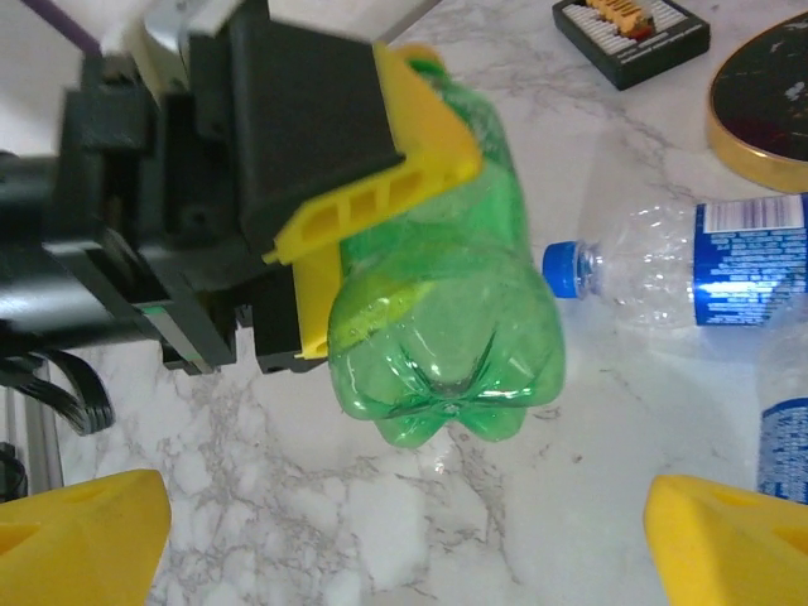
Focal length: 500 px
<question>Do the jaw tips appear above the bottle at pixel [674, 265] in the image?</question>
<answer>No.</answer>
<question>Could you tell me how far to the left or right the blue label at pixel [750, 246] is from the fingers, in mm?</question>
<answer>Probably 137 millimetres right.</answer>
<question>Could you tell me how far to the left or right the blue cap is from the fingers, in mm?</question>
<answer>Probably 77 millimetres right.</answer>
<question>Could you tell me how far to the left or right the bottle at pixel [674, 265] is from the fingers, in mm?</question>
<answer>Probably 115 millimetres right.</answer>
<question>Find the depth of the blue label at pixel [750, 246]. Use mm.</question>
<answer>197 millimetres or so.</answer>
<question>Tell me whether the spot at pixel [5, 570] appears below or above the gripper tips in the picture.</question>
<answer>In the picture, the spot at pixel [5, 570] is below the gripper tips.</answer>
